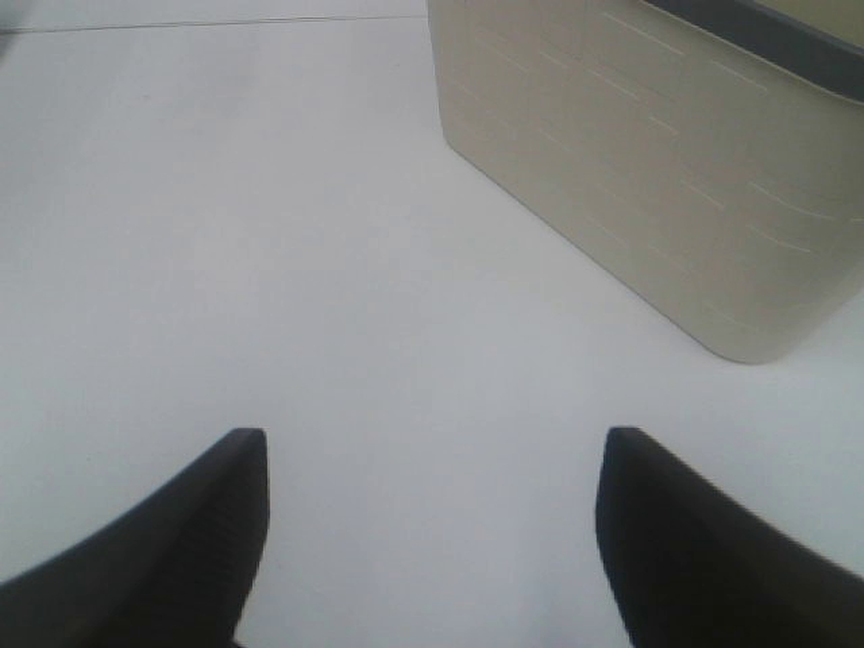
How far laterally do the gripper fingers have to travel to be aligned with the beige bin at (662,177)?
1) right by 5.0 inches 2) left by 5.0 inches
1
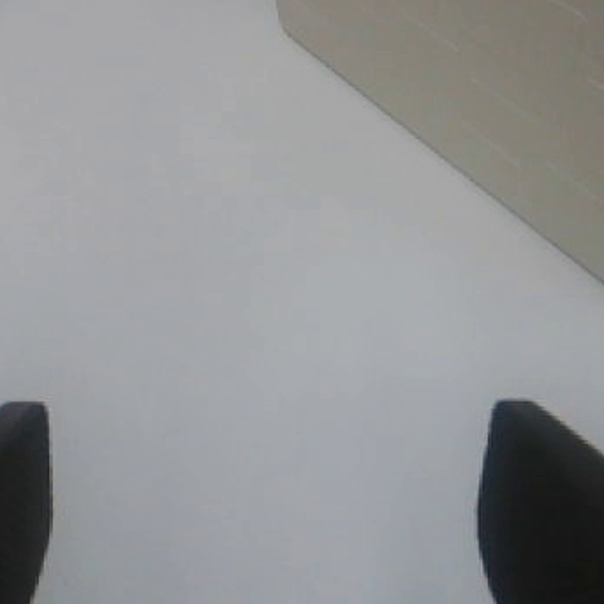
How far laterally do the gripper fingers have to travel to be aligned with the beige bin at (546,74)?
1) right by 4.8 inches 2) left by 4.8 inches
1
